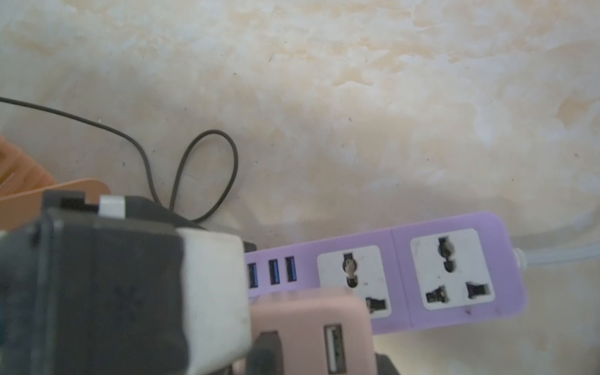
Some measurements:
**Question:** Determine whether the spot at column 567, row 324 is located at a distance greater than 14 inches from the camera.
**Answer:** No.

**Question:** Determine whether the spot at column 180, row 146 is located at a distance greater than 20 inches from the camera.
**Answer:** No.

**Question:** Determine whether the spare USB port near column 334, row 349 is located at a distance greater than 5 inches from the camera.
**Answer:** No.

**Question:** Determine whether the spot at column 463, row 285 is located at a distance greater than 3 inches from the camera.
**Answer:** Yes.

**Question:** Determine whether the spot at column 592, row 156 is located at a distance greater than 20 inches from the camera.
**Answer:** No.

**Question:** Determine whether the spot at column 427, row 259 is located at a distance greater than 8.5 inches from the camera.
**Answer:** No.

